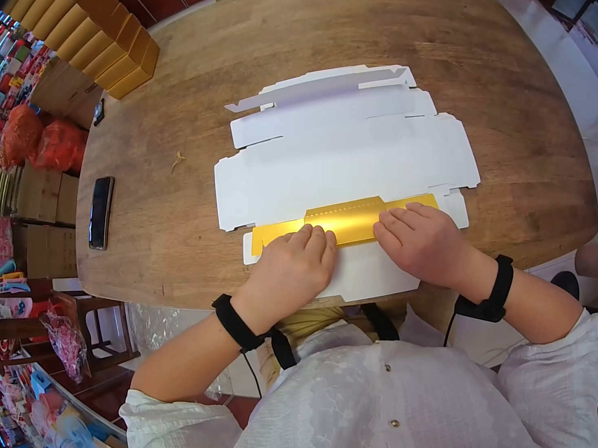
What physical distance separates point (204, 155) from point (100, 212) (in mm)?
295

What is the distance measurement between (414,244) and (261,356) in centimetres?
44.0

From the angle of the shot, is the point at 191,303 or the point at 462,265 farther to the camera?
the point at 191,303

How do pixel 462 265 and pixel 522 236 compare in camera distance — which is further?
pixel 522 236

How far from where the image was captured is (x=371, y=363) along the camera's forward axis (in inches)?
9.59

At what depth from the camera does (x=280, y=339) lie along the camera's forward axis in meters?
0.426

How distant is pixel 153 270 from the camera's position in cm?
38.9

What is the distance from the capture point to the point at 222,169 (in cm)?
37.3

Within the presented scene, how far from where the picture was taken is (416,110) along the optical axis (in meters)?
0.330

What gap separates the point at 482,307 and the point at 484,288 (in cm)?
2.8

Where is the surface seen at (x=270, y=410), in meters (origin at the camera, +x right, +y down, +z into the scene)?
(-0.035, 0.204, 0.216)

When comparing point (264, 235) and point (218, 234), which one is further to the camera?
point (218, 234)

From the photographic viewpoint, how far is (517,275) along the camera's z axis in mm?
196

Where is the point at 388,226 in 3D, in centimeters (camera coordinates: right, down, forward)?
(10.2, 0.3, 27.3)

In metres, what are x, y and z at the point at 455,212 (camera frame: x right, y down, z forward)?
(0.218, -0.016, 0.300)

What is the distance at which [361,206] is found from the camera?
32.6cm

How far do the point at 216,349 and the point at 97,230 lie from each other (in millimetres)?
429

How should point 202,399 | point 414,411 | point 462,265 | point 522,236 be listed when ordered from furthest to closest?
point 202,399 > point 522,236 > point 462,265 > point 414,411

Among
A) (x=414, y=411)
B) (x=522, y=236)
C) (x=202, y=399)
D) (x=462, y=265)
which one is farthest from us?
(x=202, y=399)

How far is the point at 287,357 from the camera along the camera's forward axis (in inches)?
14.42

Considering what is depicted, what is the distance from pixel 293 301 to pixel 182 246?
239 mm

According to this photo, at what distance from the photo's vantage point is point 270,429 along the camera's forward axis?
0.190 metres

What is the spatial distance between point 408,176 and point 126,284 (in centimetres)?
53.3
